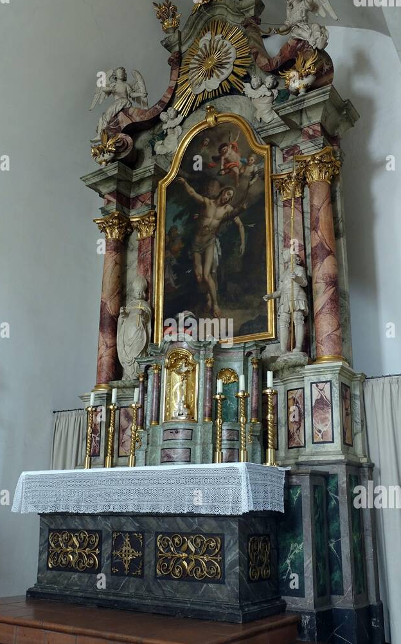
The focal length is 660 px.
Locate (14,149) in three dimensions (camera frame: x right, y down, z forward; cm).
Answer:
(-241, -223, 872)

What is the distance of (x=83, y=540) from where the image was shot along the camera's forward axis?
579 centimetres

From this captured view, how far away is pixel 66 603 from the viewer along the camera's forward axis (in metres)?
5.62

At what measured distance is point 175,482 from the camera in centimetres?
516

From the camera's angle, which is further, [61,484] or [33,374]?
[33,374]

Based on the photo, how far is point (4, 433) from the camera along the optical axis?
7997mm

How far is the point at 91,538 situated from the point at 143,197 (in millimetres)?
4633

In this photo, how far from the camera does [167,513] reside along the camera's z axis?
5.25 metres

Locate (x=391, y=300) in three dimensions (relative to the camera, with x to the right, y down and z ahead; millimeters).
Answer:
(2182, -239, 7604)

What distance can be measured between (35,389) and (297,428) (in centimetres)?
372

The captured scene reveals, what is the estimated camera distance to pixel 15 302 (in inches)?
333

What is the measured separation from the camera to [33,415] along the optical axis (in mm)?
8461

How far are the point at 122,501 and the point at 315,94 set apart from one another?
4.69 m

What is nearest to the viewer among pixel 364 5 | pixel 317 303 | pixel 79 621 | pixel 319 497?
pixel 79 621

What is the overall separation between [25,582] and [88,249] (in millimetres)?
4688

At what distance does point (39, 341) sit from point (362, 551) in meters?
4.90

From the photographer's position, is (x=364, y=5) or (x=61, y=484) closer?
(x=61, y=484)

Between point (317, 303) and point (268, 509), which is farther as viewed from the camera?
point (317, 303)

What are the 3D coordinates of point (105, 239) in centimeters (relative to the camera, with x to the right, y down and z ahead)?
(-126, -110, 887)

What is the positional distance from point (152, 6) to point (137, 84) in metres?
1.52

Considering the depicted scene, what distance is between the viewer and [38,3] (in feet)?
27.9

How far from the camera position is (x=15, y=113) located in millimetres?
8770

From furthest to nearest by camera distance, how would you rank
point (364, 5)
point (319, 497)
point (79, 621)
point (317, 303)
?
point (364, 5), point (317, 303), point (319, 497), point (79, 621)
